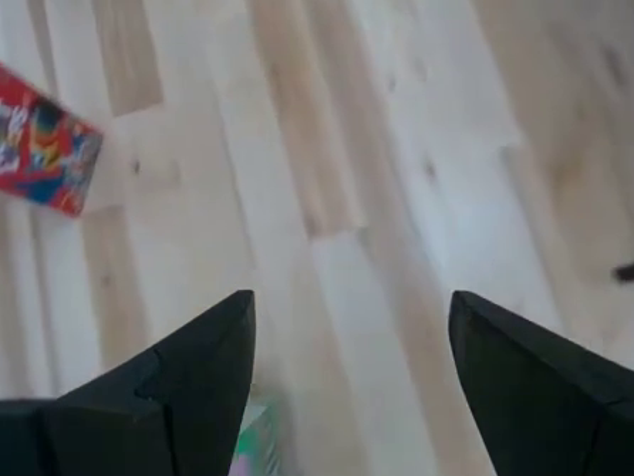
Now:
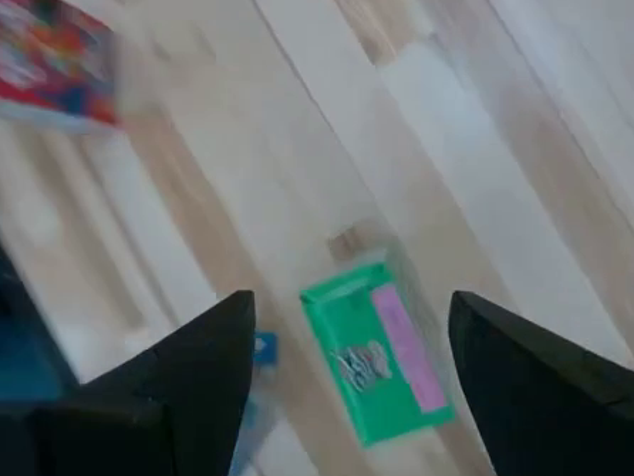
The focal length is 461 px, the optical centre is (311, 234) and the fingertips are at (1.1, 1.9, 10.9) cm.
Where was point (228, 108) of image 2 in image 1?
[177, 233]
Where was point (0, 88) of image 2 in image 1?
out of view
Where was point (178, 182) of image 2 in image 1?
[111, 279]
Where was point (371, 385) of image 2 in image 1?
out of view
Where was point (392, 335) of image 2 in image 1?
out of view
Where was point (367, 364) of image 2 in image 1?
out of view
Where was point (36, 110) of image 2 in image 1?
[5, 194]
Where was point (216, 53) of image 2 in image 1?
[183, 184]
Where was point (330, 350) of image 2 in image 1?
out of view
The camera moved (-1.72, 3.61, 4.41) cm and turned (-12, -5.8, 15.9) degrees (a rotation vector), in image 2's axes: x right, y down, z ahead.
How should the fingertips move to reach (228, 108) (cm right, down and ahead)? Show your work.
In image 1: (177, 233)
Lens distortion: small
Without the rotation = (177, 233) rotated by (12, 5.8, -15.9) degrees = (216, 168)
Shift in y = 168 - 108 = 60 px
Pixels from centre = 168 - 234 = -66 px
Depth = (focal length × move down - pixels from centre × move ahead) / shift = (461 × 3.61 - (-66) × 4.41) / 60 = (1664.21 - (-291.06)) / 60 = 1955.27 / 60 = 32.6 cm
Right of the camera = (x - centre x) × depth / focal length = (228 - 311) × 32.6 / 461 = -5.9 cm
Down from the camera = (y - centre y) × depth / focal length = (108 - 234) × 32.6 / 461 = -8.9 cm
From the fingertips = (right, down, depth) - fingertips = (-5.9, -8.9, 32.6) - (1.1, 1.9, 10.9) = (-7.0, -10.8, 21.7) cm
Between the fingers? no
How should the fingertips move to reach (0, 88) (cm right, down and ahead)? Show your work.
In image 1: out of view, so can't triangulate
Depth ≈ 23.8 cm
Right of the camera ≈ -16.3 cm
Down from the camera ≈ -7.6 cm
From the fingertips = (right, down, depth) - fingertips = (-16.3, -7.6, 23.8) - (1.1, 1.9, 10.9) = (-17.4, -9.5, 12.9) cm
Between the fingers? no
